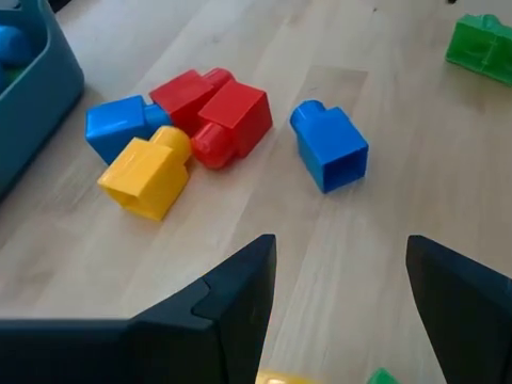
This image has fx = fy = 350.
Input: Suppose the picture is reflected across a vertical line. Would the yellow brick @ (143,180) then sit to the left or right of the long green block @ (496,49)?
Output: right
Input: If the yellow brick @ (143,180) and the red block @ (236,117) swapped places, which one would move rightward in the picture, the red block @ (236,117) or the yellow brick @ (143,180)?
Output: the yellow brick
Input: Is the claim 'the long green block @ (496,49) is not on the right side of the photo' correct?
Output: no
